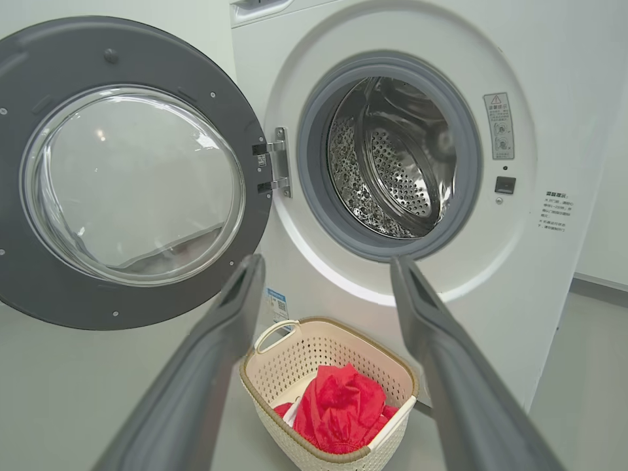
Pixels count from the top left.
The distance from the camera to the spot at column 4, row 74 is 33.3cm.
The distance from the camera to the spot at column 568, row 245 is 36.0cm.
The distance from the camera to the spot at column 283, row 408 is 54.3cm.
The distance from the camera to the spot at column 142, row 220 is 43.1cm.
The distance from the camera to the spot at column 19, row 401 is 64.3cm.
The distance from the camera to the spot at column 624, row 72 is 28.1cm.
